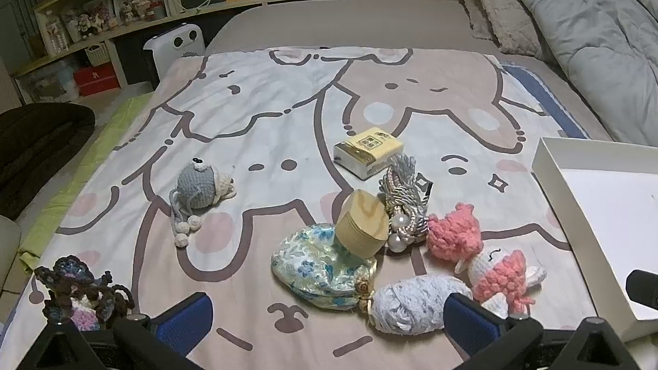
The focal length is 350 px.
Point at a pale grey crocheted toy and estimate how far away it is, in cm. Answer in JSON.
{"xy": [202, 186], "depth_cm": 36.2}
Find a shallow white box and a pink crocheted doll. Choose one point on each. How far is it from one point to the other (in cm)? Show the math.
Shallow white box: at (627, 205), depth ≈ 35.4 cm
Pink crocheted doll: at (455, 239), depth ≈ 30.0 cm
Gap in the image plane ≈ 30.2 cm
Depth gap = 35.4 - 30.0 = 5.4 cm
Straight-line distance = sqrt(gap in the image plane^2 + depth gap^2) = sqrt(30.2^2 + 5.4^2) = 30.7 cm
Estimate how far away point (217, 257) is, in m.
0.33
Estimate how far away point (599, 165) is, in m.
0.40
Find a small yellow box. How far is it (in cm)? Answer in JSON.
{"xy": [366, 152], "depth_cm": 41.4}
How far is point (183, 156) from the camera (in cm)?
45.5
